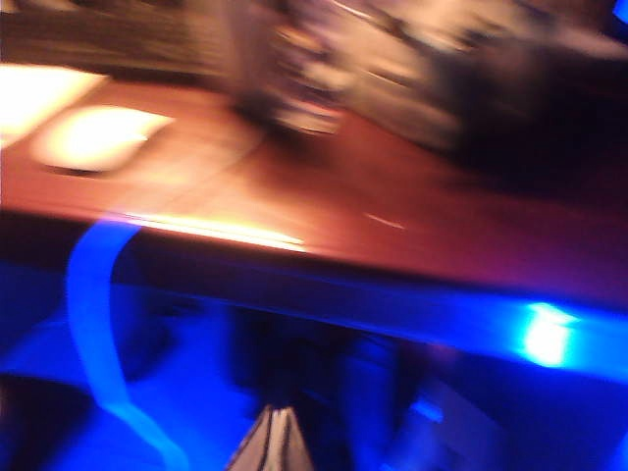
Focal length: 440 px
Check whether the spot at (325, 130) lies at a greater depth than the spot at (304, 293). yes
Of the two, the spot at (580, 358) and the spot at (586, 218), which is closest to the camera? spot at (580, 358)
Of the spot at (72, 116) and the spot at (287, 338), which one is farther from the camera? spot at (287, 338)
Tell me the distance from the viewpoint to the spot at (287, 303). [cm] 32.4
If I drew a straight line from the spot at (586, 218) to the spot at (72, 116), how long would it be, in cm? 48.6
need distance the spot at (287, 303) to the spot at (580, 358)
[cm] 19.5
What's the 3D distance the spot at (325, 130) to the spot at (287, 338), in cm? 87.3
